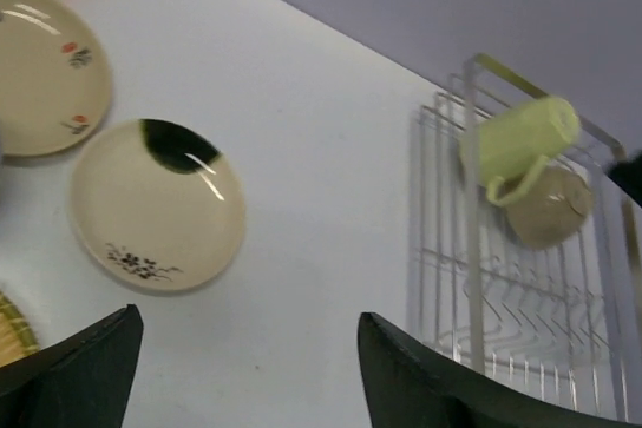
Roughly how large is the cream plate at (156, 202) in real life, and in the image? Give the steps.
Real size ≈ 15.4 cm
Edges: (70, 205), (244, 205)
Size in pixels = 244 − 70 = 174 px
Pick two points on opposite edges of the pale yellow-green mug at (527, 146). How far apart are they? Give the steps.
Real size ≈ 8.4 cm
Edges: (509, 109), (540, 174)
Size in pixels = √((540 − 509)² + (174 − 109)²) = 72 px
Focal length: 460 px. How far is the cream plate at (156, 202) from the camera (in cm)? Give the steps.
Depth = focal length × real size / size in pixels = 460 × 15.4 / 174 = 40.7 cm
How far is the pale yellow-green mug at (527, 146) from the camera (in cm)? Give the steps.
Depth = focal length × real size / size in pixels = 460 × 8.4 / 72 = 53.7 cm
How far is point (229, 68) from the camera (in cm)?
47.5
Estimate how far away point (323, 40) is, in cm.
54.9
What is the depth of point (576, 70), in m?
0.583
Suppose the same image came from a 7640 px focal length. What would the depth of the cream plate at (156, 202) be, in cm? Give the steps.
Depth = focal length × real size / size in pixels = 7640 × 15.4 / 174 = 676.2 cm
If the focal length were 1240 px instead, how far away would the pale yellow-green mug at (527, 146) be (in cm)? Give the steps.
Depth = focal length × real size / size in pixels = 1240 × 8.4 / 72 = 144.7 cm
